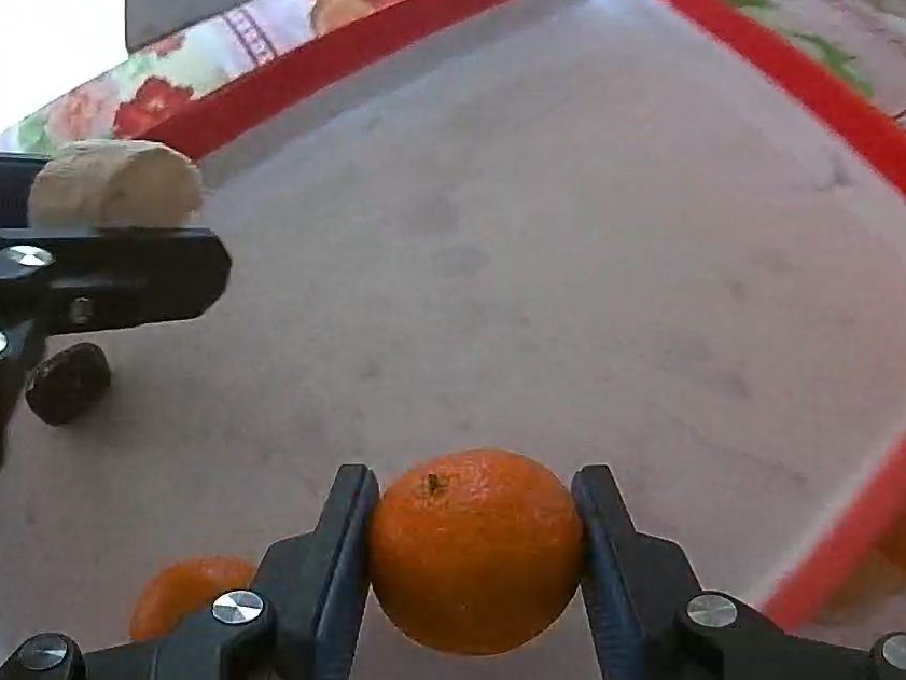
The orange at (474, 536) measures 3 cm across.
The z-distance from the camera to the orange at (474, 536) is 9 cm.
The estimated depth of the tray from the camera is 19 cm.
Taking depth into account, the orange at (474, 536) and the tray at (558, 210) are 12 cm apart.
